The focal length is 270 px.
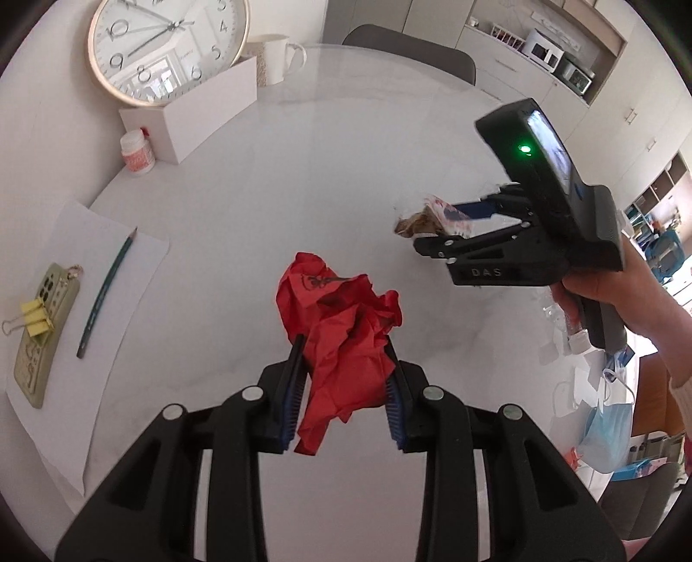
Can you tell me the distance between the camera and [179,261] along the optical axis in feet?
0.697

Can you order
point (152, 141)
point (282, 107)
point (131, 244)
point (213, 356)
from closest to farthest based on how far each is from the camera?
point (213, 356) < point (131, 244) < point (152, 141) < point (282, 107)

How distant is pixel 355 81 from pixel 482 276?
50.6 cm

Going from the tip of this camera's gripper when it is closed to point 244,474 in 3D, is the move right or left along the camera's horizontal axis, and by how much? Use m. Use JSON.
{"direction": "left", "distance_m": 0.021}

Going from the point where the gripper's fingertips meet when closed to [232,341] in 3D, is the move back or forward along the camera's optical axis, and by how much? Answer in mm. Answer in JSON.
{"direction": "forward", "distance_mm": 62}

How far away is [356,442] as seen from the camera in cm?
17.4

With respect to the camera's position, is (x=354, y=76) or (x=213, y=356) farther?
(x=354, y=76)

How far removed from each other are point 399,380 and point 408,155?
1.093ft

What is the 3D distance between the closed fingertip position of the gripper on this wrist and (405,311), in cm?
11.4

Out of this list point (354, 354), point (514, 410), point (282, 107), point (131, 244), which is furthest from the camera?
point (282, 107)

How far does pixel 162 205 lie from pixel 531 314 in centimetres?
43.4

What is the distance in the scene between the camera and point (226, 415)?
63 millimetres

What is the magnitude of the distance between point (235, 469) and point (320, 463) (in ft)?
0.491

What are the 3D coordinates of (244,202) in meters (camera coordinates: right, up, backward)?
(-0.099, 0.080, -0.252)

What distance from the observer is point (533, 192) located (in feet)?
0.289

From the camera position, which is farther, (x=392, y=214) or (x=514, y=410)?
(x=392, y=214)

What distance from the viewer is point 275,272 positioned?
22.4cm

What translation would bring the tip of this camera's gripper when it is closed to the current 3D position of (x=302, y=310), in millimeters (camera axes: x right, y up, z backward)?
(-15, 23, 22)

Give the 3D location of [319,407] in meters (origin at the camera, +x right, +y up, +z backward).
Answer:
(-0.007, -0.042, -0.082)

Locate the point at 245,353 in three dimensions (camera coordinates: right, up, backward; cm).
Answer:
(-7.4, -5.5, -19.1)

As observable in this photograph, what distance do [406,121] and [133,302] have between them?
0.457 m

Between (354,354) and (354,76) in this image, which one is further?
(354,76)

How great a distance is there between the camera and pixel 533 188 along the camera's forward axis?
0.286 ft

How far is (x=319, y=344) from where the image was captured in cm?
9.3

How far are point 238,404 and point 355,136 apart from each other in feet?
1.176

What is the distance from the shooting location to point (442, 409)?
0.066 meters

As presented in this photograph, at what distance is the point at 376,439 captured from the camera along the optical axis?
176 millimetres
